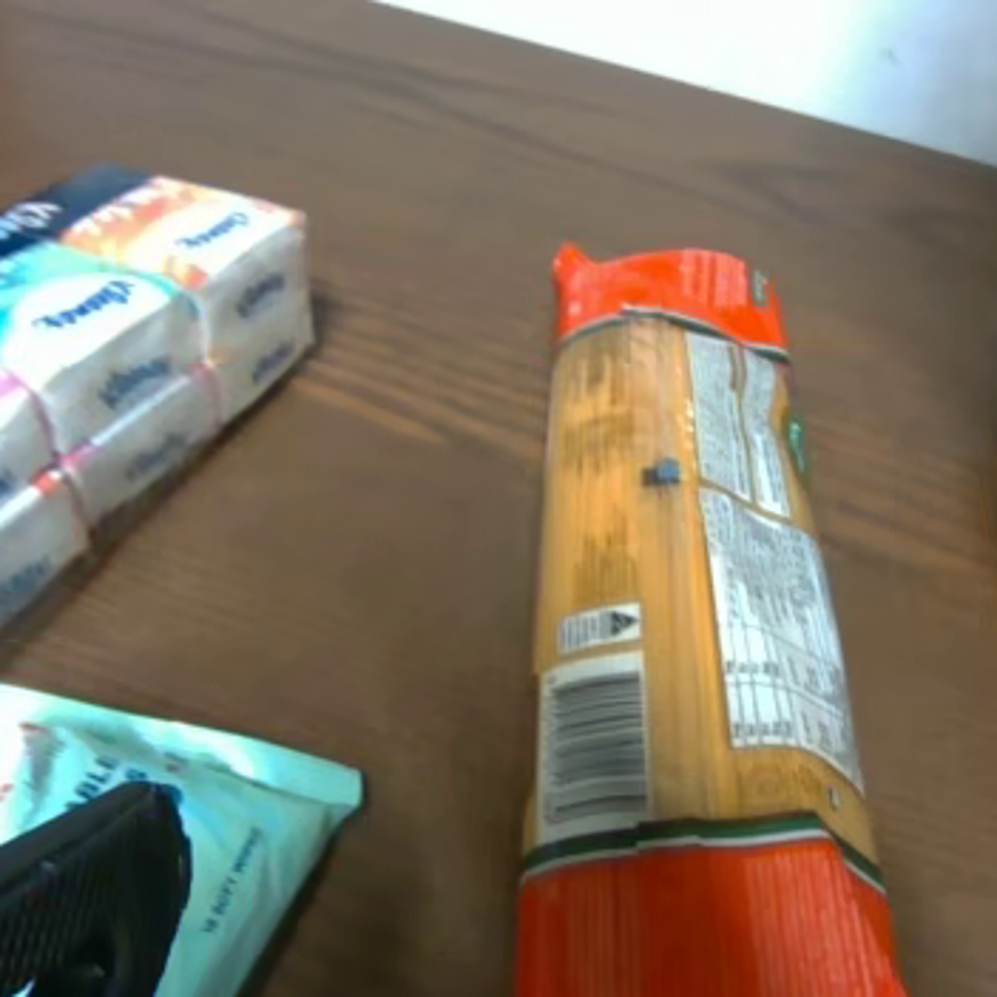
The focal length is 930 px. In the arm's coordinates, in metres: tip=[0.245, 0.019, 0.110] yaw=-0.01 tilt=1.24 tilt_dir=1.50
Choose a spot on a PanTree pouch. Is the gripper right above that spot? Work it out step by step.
PanTree pouch: at (38, 748)
Where the gripper would land: below the picture
Gap right in the picture ≈ -0.094 m
Gap up in the picture ≈ 0.044 m
Picture right, in the arm's axes = (cos(yaw), sin(yaw)) = (cos(-0.01), sin(-0.01)) = (1.000, -0.010)
Picture up, in the arm's axes = (-sin(yaw), cos(yaw)) = (0.010, 1.000)
Move = gap right × picture right + gap up × picture up = -0.094 × (1.000, -0.010) + 0.044 × (0.010, 1.000) = (-0.094, 0.045) m
Goal = tip + move = (0.245, 0.019) + (-0.094, 0.045) = (0.151, 0.064) m
Length of the move = √((-0.094)² + 0.045²) = 0.104 m
Lined up (within 0.02 m)? 0.104 ≥ 0.02, so no
